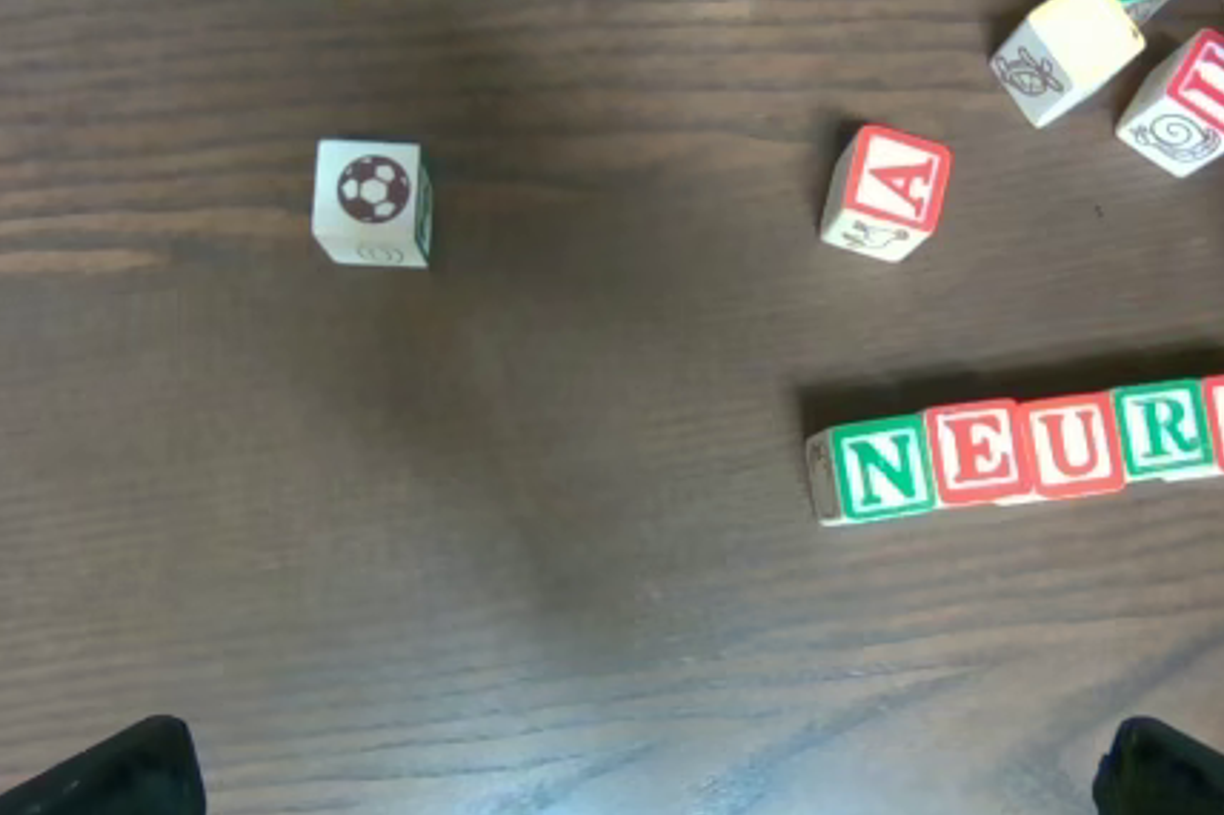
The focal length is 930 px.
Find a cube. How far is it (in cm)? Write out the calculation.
Pixel: (1076, 41)
Opposite edges: (1036, 11), (1096, 91)
Size in pixels = sqrt((1096 - 1036)^2 + (91 - 11)^2) = 100 px
Actual size: about 3.2 cm
Depth = focal length * actual size / size in pixels = 930 * 3.2 / 100 = 29.8 cm
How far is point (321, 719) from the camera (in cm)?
28.4
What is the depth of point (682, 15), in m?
0.320
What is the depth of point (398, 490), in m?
0.294
